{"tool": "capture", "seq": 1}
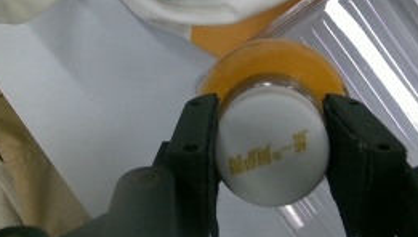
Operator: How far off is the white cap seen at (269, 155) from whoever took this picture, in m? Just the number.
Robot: 0.087
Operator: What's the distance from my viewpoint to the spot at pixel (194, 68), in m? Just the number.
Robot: 0.269
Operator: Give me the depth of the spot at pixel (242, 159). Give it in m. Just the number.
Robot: 0.088
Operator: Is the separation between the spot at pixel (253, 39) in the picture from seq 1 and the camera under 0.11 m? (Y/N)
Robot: N.
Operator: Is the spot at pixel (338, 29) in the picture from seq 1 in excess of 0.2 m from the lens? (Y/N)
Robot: Y.
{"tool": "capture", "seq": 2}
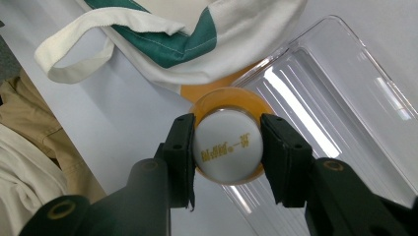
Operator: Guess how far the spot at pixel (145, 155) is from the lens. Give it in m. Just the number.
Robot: 0.270
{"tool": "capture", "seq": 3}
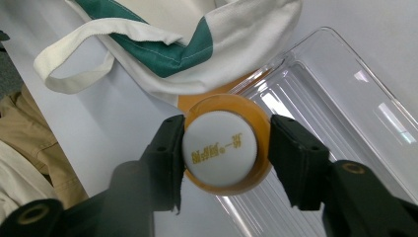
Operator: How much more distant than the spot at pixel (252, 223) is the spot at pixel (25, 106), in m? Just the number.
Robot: 0.144
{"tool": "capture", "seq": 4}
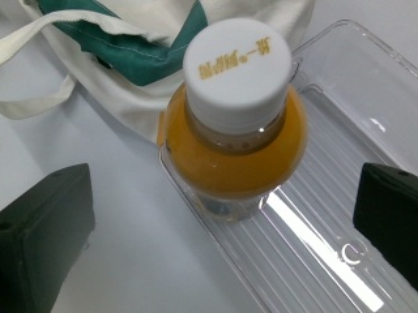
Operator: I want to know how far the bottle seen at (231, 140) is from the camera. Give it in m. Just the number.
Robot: 0.091
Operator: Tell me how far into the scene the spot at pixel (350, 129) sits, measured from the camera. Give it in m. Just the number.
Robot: 0.244
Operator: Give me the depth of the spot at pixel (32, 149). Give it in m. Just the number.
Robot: 0.257
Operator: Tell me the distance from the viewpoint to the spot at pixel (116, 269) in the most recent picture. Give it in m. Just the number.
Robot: 0.222
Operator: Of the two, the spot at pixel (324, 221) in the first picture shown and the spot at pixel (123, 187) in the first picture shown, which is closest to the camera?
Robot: spot at pixel (123, 187) in the first picture shown
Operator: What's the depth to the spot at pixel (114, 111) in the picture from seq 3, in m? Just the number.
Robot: 0.271
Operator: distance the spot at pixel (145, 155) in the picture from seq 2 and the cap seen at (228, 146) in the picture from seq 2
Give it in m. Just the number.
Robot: 0.206
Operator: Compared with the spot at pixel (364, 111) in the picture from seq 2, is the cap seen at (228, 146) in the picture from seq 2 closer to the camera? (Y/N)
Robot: Y.
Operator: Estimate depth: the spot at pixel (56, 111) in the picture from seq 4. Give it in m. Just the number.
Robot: 0.268
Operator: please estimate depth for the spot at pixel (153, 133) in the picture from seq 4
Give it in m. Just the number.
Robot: 0.235
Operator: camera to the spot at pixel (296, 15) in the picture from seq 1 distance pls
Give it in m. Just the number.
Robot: 0.246
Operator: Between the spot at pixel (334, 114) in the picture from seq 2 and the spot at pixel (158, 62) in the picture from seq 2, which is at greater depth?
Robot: spot at pixel (334, 114) in the picture from seq 2
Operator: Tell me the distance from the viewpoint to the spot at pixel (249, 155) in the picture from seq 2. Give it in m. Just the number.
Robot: 0.087
